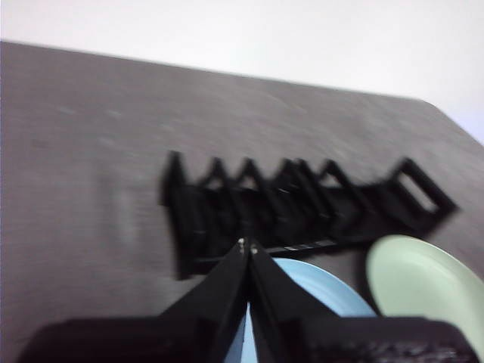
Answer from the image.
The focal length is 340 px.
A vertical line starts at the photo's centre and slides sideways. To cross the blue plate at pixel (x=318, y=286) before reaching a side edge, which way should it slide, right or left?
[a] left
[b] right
b

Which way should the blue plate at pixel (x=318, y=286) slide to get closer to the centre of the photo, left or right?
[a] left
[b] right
a

